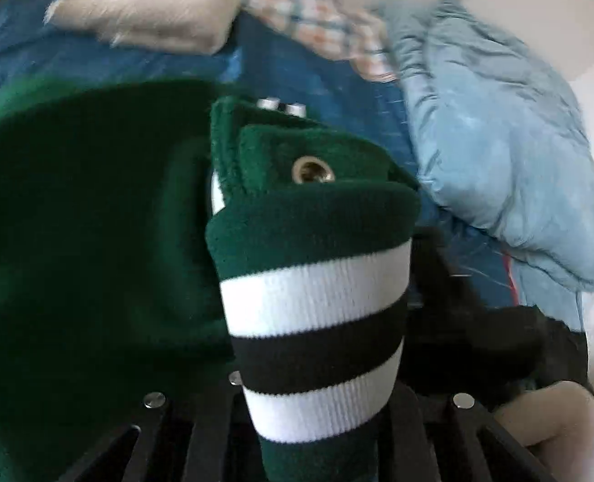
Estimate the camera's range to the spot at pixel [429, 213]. 0.379 metres.
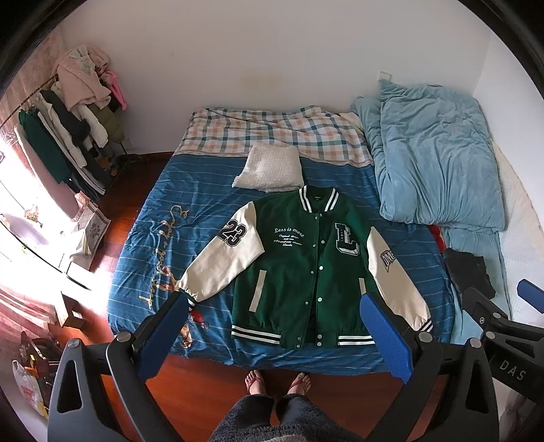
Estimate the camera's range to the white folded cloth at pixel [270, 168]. 0.856 metres.
